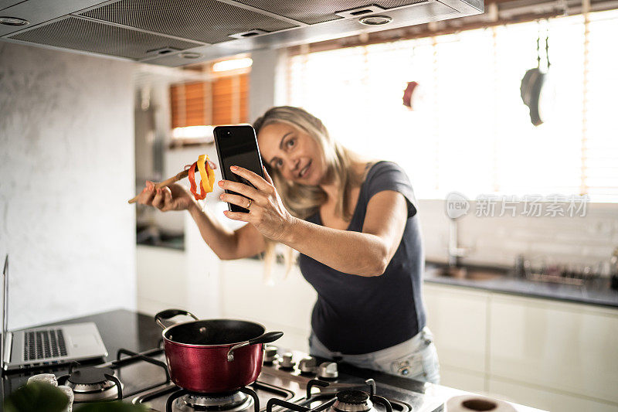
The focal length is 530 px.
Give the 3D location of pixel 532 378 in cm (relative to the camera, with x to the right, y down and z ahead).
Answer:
(92, 71, 220)

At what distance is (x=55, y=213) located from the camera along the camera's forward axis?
1749 millimetres

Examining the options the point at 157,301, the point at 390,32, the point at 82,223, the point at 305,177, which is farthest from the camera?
the point at 157,301

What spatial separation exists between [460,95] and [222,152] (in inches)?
86.8

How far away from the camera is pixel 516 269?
8.86ft

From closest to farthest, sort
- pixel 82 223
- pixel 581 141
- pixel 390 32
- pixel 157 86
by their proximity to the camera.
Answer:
pixel 82 223, pixel 581 141, pixel 390 32, pixel 157 86

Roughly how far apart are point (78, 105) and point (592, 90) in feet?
7.28

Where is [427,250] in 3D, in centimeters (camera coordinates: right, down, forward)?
(69, 26, 310)

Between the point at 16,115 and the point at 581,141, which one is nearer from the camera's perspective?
the point at 16,115

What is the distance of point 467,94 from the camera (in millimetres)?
2865

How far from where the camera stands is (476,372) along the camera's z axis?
2.33m

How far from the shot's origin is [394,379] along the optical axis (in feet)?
3.71

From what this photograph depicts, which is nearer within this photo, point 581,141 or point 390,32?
point 581,141

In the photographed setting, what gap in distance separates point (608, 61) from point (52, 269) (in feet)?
8.10

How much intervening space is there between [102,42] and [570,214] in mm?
2274

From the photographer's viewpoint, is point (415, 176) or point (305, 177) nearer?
point (305, 177)

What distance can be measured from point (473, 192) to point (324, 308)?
1.73 meters

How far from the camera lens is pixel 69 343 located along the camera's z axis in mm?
1397

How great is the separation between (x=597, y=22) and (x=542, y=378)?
1618 mm

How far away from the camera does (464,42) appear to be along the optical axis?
2.84m

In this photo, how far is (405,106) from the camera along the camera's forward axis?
283 centimetres

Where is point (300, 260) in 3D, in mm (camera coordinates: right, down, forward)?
(-22, 149, 1477)

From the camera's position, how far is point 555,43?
258cm
